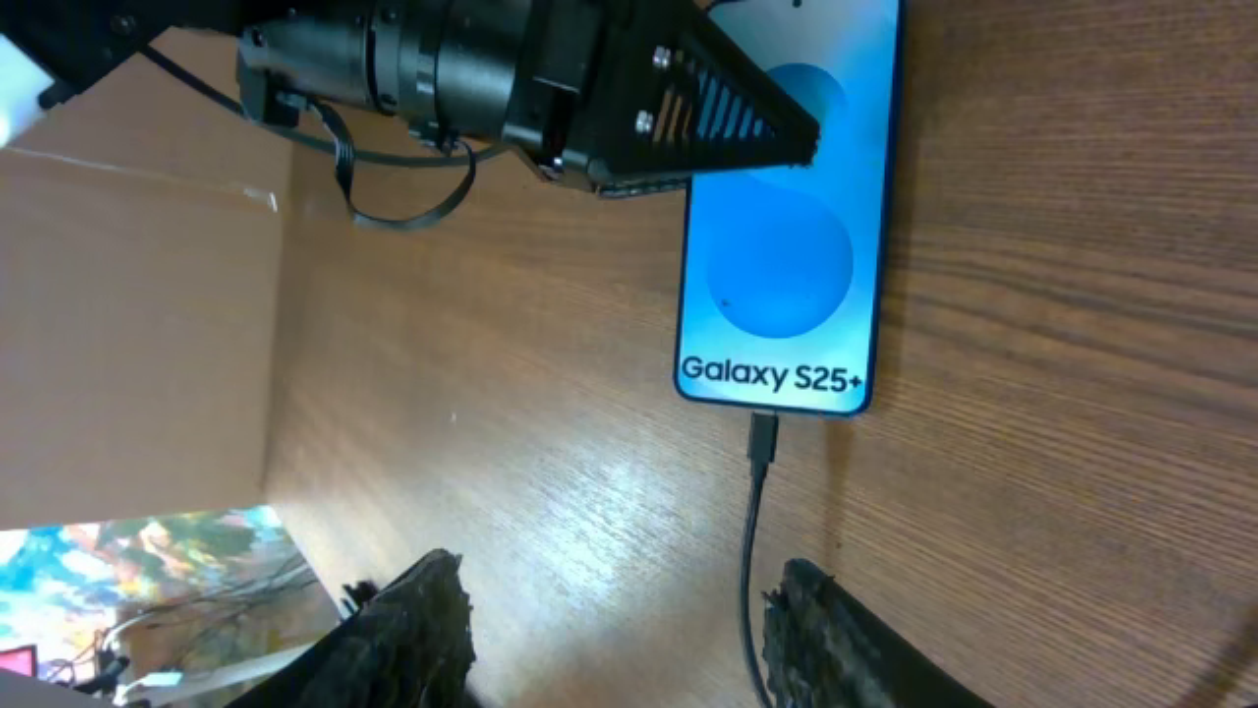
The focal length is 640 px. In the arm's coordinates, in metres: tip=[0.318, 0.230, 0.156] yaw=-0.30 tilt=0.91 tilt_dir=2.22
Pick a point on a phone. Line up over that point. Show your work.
Phone: pixel (783, 223)
Where the gripper would land: (988, 478)
Gap right in the picture: about -0.062 m
Gap up in the picture: about 0.092 m
Picture right, in the arm's axes = (cos(yaw), sin(yaw)) = (cos(-0.30), sin(-0.30)) = (0.955, -0.296)
Picture up, in the arm's axes = (-sin(yaw), cos(yaw)) = (0.296, 0.955)
Move = gap right * picture right + gap up * picture up = -0.062 * (0.955, -0.296) + 0.092 * (0.296, 0.955) = (-0.032, 0.106) m
New position = tip + move = (0.318, 0.230) + (-0.032, 0.106) = (0.286, 0.336) m
Length of the move = sqrt((-0.032)^2 + 0.106^2) = 0.111 m
Already lined up (within 0.02 m)? 0.111 >= 0.02, so no
